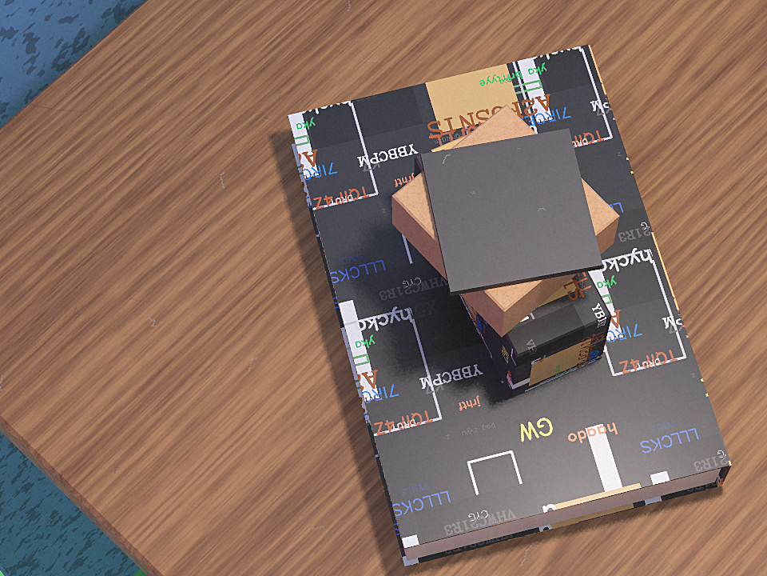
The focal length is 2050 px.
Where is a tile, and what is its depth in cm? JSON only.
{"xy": [510, 212], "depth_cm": 76.4}
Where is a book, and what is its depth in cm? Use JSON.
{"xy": [436, 358], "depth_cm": 82.6}
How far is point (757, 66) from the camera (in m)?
0.907
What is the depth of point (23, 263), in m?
0.876
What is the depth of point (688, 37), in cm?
91.3
